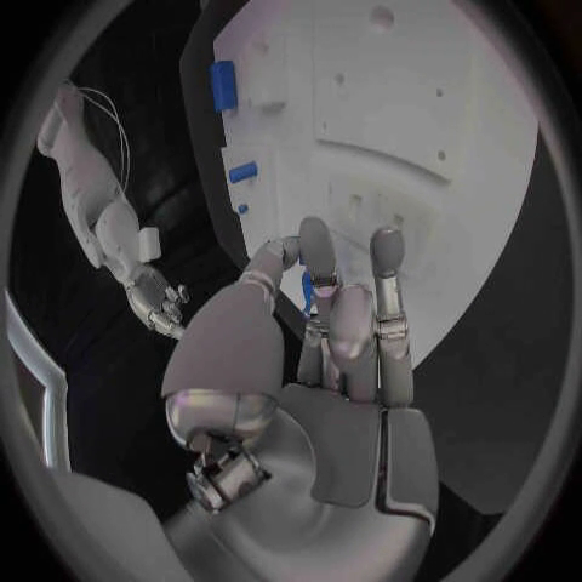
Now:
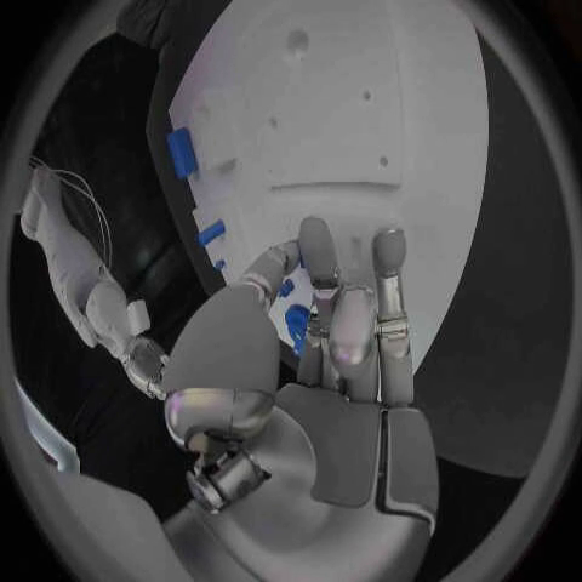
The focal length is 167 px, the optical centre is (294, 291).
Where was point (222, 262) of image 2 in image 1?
[245, 206]
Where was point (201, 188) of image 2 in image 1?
[237, 126]
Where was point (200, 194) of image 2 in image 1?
[234, 132]
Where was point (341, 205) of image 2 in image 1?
[390, 180]
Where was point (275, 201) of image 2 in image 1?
[322, 156]
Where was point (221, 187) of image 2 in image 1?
[261, 128]
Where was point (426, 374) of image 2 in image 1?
[427, 371]
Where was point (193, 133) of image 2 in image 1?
[239, 69]
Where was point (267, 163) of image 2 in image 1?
[322, 115]
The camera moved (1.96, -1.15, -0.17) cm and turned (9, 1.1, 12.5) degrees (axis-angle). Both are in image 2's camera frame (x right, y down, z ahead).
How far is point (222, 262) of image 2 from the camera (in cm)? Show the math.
In image 1: (245, 206)
Lens distortion: too large to triangulate
Estimated depth ≈ 26.8 cm
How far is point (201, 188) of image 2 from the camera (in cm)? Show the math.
In image 1: (237, 126)
Lens distortion: too large to triangulate
Estimated depth ≈ 21.9 cm
